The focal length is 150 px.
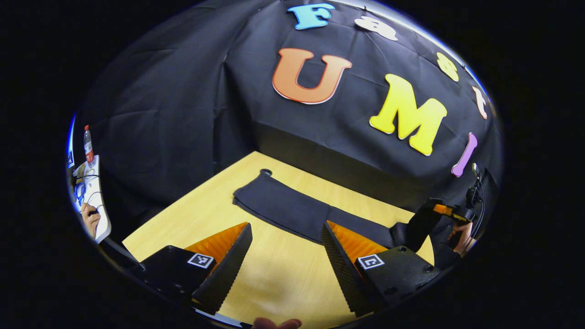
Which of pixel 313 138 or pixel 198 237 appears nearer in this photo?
pixel 198 237

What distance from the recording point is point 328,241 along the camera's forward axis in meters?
0.117

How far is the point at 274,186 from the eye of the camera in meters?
0.519

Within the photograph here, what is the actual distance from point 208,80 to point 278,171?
607mm

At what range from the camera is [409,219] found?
577 mm

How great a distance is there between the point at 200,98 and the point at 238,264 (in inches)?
28.91

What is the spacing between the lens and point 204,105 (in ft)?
1.817

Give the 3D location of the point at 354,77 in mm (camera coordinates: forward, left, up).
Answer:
(445, -255, 412)

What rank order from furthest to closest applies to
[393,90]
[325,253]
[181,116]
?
[181,116], [393,90], [325,253]

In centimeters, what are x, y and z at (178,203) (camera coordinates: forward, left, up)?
(31.8, 32.8, -11.7)

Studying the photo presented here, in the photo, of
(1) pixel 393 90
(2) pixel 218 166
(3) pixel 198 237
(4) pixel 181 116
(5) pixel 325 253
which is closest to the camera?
(3) pixel 198 237

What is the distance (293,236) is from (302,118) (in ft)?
1.616

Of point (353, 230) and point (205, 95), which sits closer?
point (353, 230)

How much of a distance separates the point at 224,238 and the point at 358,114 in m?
0.602

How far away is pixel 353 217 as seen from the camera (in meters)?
0.489

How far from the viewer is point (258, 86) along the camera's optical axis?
541 mm

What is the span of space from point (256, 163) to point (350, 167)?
0.422m

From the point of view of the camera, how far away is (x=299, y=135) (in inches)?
23.63

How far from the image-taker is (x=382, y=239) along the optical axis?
0.409 m

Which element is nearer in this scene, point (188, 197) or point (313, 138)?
point (188, 197)

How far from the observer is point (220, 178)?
48.1cm

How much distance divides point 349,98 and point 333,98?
0.209 feet

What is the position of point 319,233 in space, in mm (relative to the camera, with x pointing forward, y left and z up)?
(383, -81, -218)
